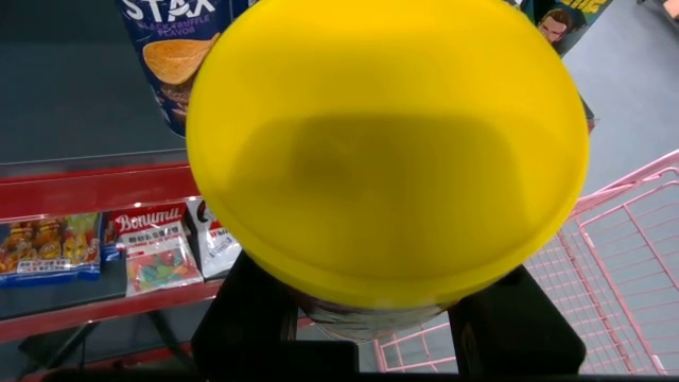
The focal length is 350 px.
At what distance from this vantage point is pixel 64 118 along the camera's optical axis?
29.9cm

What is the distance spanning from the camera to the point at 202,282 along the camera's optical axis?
658 millimetres

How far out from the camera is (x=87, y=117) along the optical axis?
11.90 inches

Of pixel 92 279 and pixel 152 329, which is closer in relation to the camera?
pixel 92 279

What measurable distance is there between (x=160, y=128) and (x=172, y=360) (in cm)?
86.6

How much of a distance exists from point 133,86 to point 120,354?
88.7cm

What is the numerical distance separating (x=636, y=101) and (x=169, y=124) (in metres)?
2.539

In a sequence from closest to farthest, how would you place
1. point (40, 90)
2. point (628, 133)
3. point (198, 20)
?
point (198, 20), point (40, 90), point (628, 133)

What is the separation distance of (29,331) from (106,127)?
1.767 feet

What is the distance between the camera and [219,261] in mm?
665

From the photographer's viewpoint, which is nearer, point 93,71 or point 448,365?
point 93,71

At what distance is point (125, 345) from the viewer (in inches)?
36.87

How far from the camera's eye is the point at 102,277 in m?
0.623

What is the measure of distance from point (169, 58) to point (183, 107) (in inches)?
1.84

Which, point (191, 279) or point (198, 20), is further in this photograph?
point (191, 279)

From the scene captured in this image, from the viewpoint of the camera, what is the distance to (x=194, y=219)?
0.667m

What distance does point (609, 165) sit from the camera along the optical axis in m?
1.741

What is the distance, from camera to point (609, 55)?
2102mm

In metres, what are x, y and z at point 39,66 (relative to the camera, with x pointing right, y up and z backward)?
(-0.277, 0.120, -0.322)

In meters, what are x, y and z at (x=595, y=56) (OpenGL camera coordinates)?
(1.528, 0.827, -2.077)

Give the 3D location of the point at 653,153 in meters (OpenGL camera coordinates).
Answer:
(1.657, 0.223, -1.849)

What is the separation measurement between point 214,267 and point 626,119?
2.263m

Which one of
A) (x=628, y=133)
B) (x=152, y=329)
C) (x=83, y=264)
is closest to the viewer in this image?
(x=83, y=264)
